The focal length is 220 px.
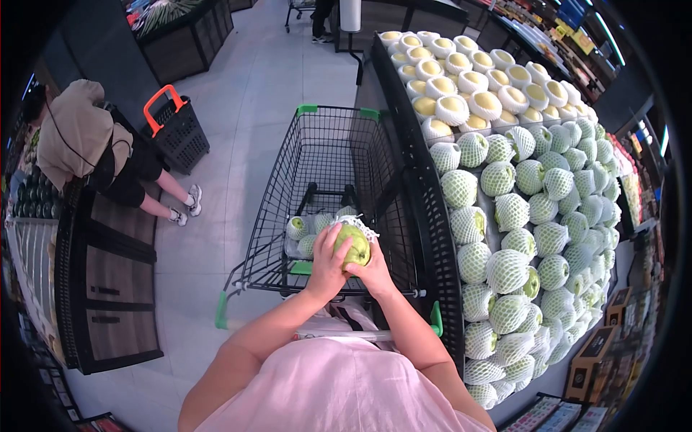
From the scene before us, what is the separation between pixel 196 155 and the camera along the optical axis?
144.9 cm

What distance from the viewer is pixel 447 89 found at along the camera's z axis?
1.810 ft

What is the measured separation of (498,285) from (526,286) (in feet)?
0.305

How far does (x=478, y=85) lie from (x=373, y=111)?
448 mm

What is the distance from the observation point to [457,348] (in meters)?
0.415

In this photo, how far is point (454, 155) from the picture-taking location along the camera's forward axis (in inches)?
19.93

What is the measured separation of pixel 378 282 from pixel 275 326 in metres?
0.210

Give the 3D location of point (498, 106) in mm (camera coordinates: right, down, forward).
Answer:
(464, -324, 471)

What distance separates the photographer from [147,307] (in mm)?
1062

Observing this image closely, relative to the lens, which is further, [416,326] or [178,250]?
[178,250]

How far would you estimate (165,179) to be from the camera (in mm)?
1069

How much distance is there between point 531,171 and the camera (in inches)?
16.60

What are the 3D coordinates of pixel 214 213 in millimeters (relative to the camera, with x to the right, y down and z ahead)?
(-925, -21, 1442)

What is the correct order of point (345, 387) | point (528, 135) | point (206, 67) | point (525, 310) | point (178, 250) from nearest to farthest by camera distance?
point (345, 387) → point (525, 310) → point (528, 135) → point (178, 250) → point (206, 67)

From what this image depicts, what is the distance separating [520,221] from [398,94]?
597 millimetres

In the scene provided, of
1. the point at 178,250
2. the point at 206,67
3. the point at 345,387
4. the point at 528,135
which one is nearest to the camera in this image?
the point at 345,387

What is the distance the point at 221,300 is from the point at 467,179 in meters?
0.653

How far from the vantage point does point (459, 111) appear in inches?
20.58

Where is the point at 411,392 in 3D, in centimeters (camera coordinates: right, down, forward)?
(9.6, 24.1, 22.0)

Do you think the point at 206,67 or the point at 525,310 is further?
the point at 206,67

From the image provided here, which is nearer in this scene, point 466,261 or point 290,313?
point 290,313

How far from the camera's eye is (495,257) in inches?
15.76

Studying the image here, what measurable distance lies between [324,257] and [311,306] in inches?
4.00
